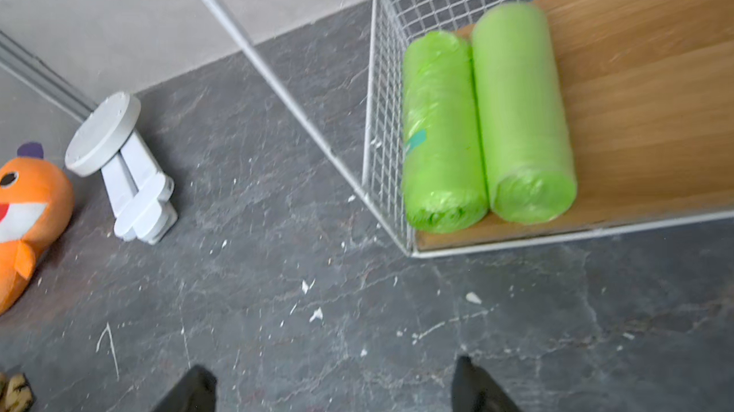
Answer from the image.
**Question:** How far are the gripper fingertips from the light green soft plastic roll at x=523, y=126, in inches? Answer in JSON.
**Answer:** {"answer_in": 6.4}

